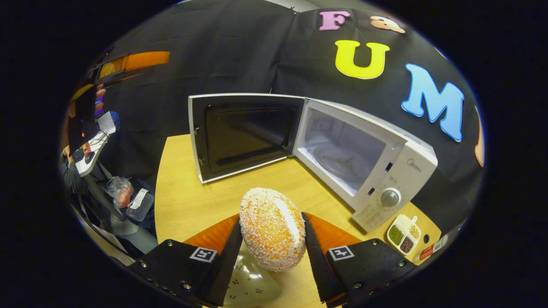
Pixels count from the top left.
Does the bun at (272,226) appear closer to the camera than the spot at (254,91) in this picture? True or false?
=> true
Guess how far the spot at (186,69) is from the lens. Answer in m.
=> About 0.754 metres.
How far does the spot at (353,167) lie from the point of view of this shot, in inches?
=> It's about 17.6 inches away.
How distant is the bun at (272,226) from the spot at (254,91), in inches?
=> My estimate is 47.9 inches.
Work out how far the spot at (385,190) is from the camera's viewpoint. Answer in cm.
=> Around 20.3 centimetres.
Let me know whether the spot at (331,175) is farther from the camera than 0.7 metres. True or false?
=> false
